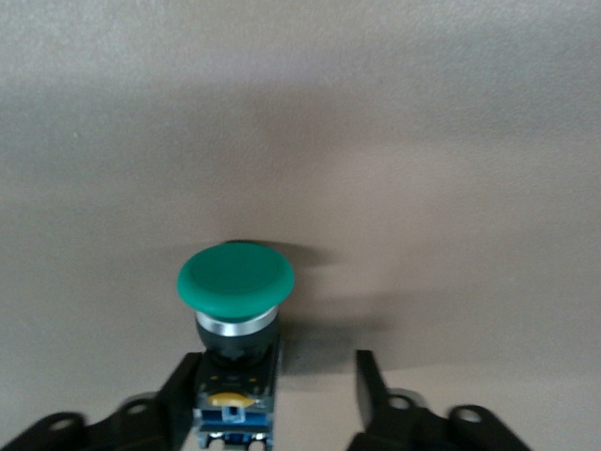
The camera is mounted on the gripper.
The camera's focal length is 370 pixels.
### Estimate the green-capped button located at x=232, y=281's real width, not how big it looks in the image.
Just about 3.7 centimeters.

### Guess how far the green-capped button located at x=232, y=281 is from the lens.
It's 11.7 centimeters away.

